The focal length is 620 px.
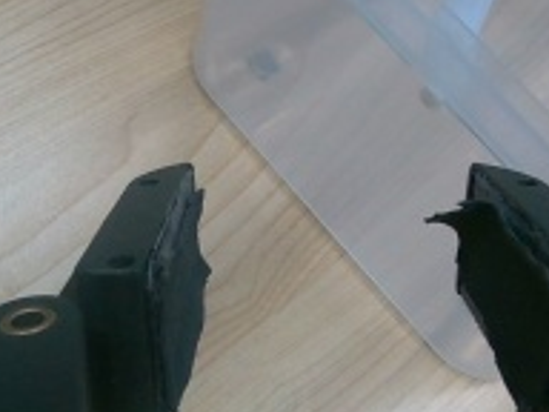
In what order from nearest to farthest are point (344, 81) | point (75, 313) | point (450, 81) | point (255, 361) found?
point (75, 313), point (450, 81), point (344, 81), point (255, 361)

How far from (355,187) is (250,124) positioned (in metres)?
0.05

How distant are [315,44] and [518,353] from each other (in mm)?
111

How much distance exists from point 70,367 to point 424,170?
13.3cm

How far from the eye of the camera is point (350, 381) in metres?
0.20

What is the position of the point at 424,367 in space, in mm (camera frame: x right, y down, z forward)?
(52, 55, 210)

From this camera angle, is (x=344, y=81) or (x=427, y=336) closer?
(x=344, y=81)

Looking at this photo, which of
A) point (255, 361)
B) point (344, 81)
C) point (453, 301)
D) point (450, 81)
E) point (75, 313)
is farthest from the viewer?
point (453, 301)

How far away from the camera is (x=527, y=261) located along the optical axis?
0.09 m

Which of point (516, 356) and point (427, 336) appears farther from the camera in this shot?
point (427, 336)

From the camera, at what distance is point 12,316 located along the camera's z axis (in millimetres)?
74

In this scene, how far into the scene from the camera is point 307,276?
0.696 feet

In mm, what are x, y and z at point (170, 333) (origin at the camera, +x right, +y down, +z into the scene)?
(-14, 17, 84)

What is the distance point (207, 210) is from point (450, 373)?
10.1 centimetres

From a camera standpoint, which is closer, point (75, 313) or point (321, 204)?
point (75, 313)

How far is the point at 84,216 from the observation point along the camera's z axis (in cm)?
20.1

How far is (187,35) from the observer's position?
0.783ft

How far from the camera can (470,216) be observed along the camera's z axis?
0.11m

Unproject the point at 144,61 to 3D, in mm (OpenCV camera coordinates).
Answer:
(-48, -53, 229)

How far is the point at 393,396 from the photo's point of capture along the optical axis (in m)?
0.20

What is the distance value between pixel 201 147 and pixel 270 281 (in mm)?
54

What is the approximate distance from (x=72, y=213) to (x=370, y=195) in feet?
0.31

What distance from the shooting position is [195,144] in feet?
0.72
